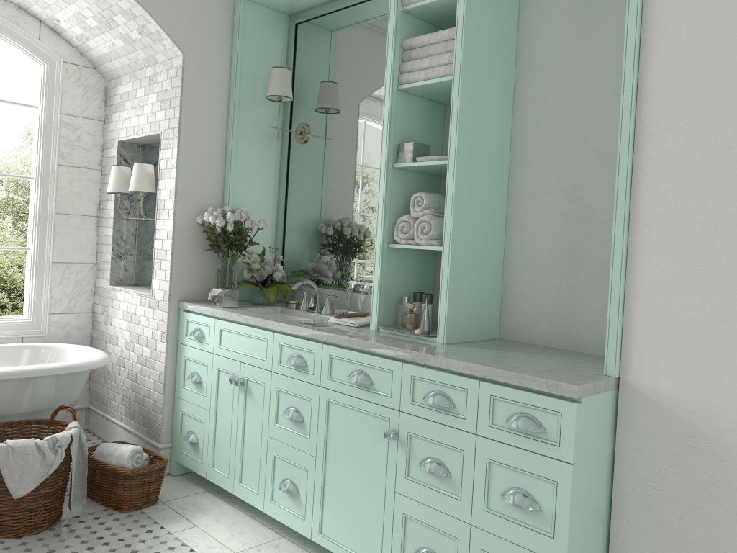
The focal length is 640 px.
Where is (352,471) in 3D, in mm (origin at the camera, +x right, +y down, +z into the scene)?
(-75, 1032, 2971)

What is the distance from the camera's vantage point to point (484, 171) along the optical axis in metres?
3.11

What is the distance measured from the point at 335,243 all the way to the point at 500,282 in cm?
132

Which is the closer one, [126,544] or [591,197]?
[591,197]

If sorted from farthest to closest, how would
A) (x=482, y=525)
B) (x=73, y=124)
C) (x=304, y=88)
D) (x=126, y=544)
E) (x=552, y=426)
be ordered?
(x=73, y=124)
(x=304, y=88)
(x=126, y=544)
(x=482, y=525)
(x=552, y=426)

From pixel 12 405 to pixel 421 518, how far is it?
251 cm

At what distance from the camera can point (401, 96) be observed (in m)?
3.33

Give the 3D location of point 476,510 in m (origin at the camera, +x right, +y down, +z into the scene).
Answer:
(0.42, 1.01, 2.46)

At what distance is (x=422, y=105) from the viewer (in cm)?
345

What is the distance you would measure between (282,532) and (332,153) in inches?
91.7

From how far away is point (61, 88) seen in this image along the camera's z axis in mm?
4750

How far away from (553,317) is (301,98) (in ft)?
7.96

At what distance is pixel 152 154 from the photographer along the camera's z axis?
4.78 metres

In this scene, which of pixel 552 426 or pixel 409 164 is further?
pixel 409 164

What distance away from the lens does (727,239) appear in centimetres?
215

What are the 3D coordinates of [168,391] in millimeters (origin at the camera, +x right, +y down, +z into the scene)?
(-1304, 925, 4165)

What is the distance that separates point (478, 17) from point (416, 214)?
3.22 ft

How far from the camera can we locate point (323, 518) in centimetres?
310

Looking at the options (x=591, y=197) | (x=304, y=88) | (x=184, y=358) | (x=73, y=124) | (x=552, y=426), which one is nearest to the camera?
(x=552, y=426)

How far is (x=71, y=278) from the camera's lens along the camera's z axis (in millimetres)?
4872

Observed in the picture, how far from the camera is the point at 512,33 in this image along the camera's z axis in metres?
3.23

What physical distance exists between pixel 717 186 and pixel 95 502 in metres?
3.58
